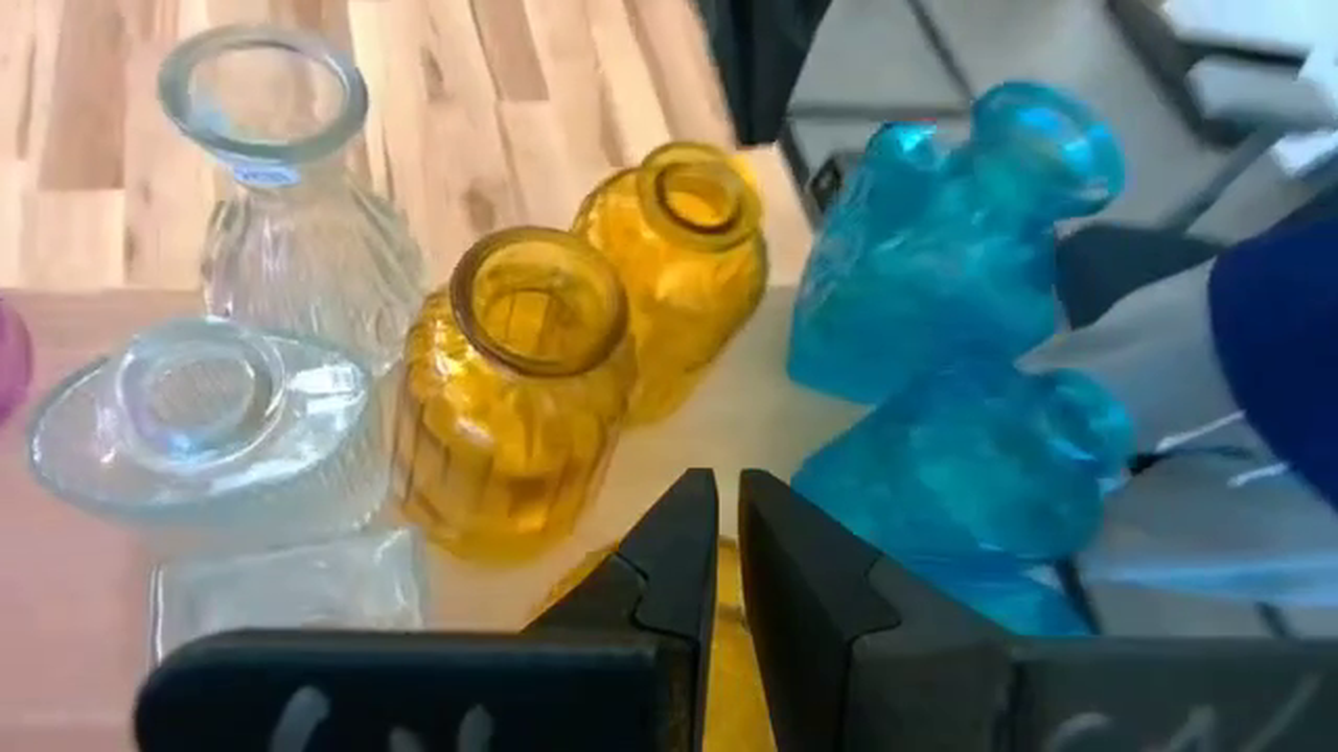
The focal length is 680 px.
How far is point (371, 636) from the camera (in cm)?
3.5
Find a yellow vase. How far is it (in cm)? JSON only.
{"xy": [672, 216], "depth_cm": 18.4}
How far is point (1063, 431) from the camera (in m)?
0.170
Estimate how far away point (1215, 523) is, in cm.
86.9
